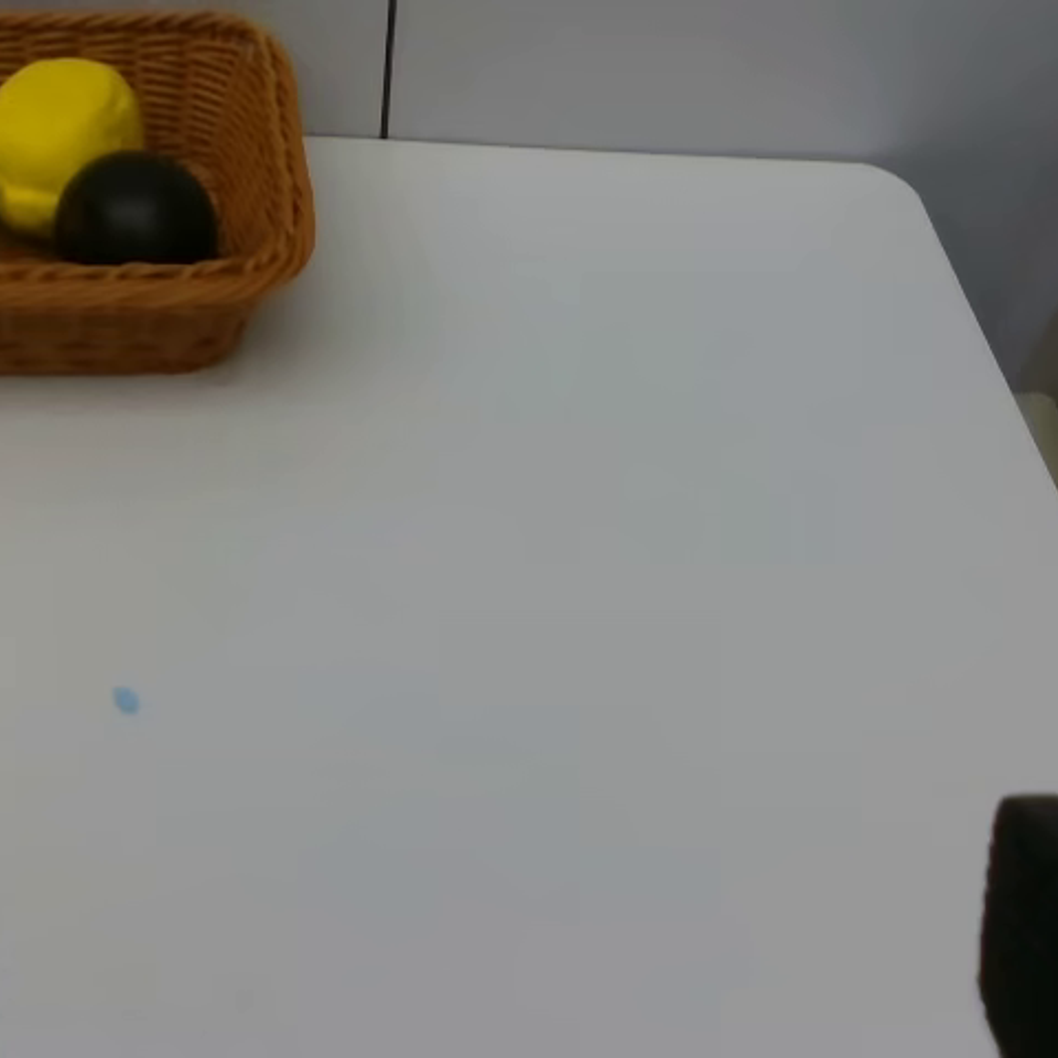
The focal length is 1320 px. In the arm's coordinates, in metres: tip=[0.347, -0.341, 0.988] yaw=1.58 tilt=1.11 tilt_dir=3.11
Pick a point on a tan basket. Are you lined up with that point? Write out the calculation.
Tan basket: pixel (9, 309)
Spot straight below the gripper: below the image
Error right in the image ≈ -0.141 m
Error up in the image ≈ 0.320 m
Image right, in the arm's axes = (cos(yaw), sin(yaw)) = (cos(1.58), sin(1.58)) = (-0.009, 1.000)
Image up, in the arm's axes = (-sin(yaw), cos(yaw)) = (-1.000, -0.009)
Move = error right · image right + error up · image up = -0.141 · (-0.009, 1.000) + 0.320 · (-1.000, -0.009) = (-0.319, -0.144) m
New position = tip + move = (0.347, -0.341) + (-0.319, -0.144) = (0.028, -0.485) m
Distance to move = √((-0.319)² + (-0.144)²) = 0.350 m
Lined up (within 0.02 m)? 0.350 ≥ 0.02, so no
